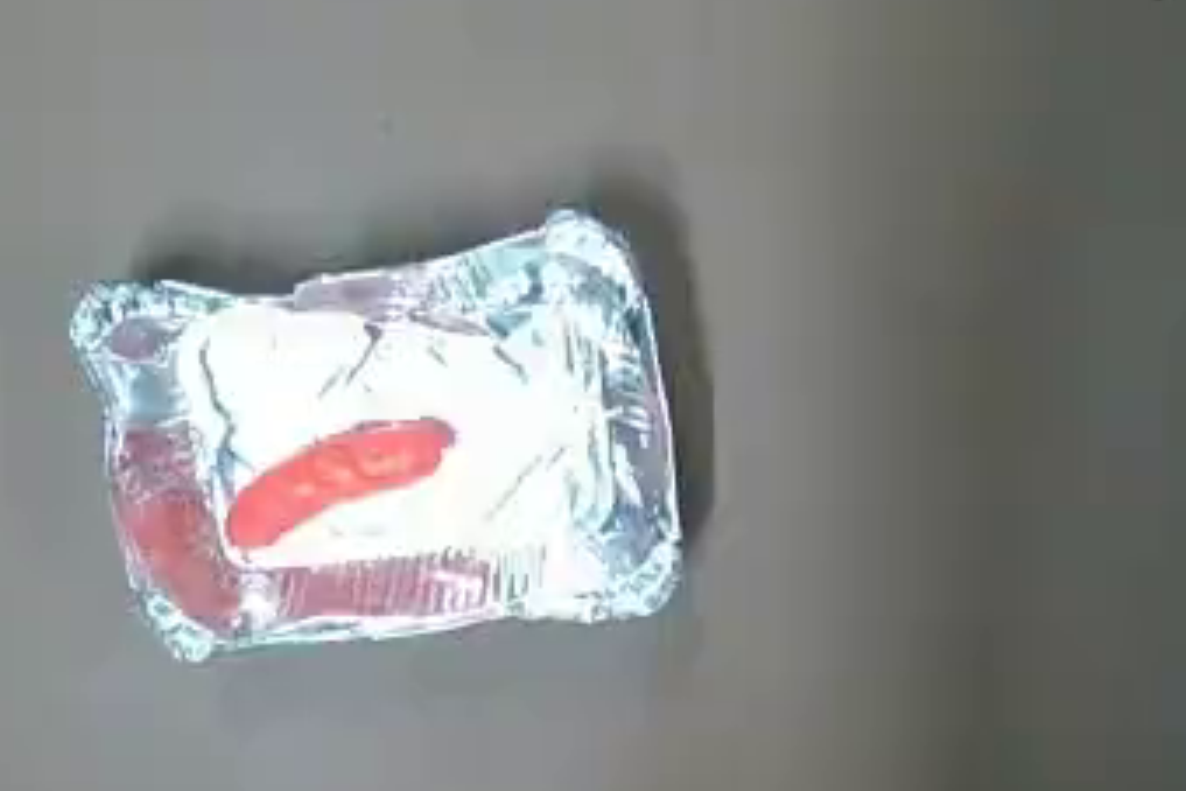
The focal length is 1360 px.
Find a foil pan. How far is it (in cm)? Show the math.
Position in the image: (606, 334)
Opposite edges: (110, 492), (669, 402)
Apparent size = sqrt((669 - 110)^2 + (492 - 402)^2) = 566 px
Actual size: about 23.0 cm
Distance = focal length * actual size / apparent size = 1360 * 23.0 / 566 = 55.3 cm
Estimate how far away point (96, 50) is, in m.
0.54
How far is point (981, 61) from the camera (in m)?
0.52
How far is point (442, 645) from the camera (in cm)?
59.7
